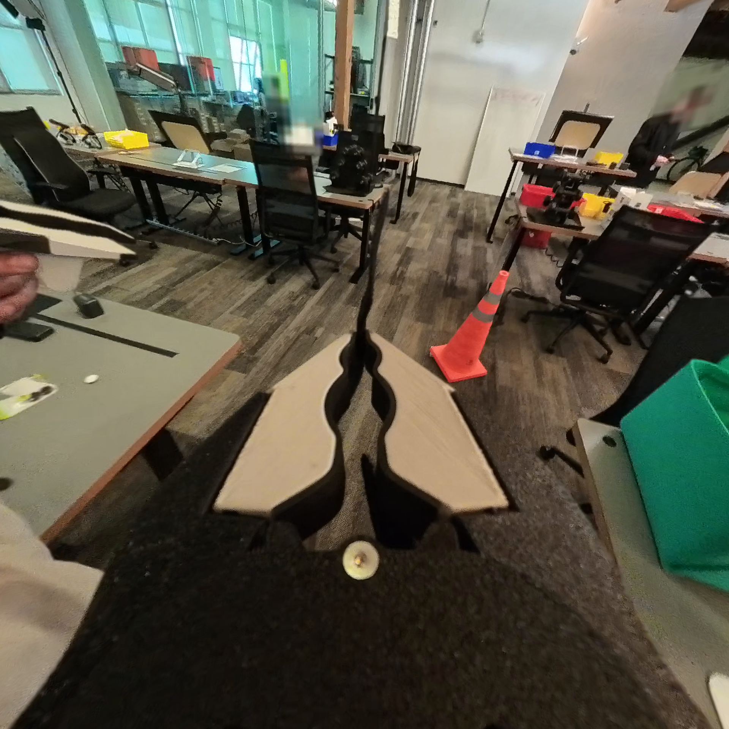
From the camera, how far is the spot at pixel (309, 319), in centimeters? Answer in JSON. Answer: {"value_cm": 233.0}
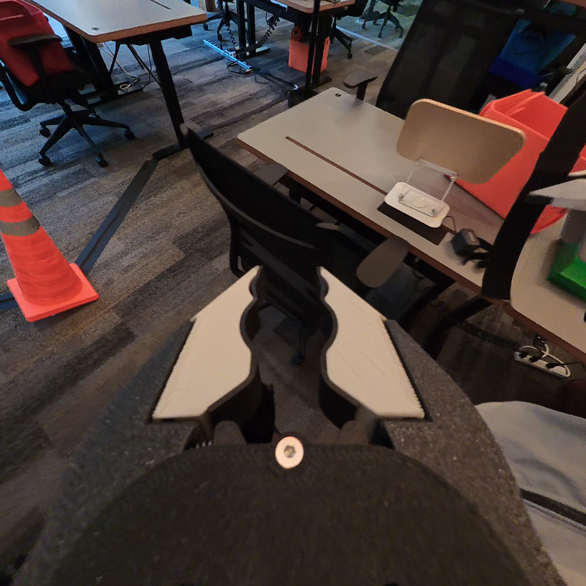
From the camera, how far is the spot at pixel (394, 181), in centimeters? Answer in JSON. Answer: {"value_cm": 104.9}
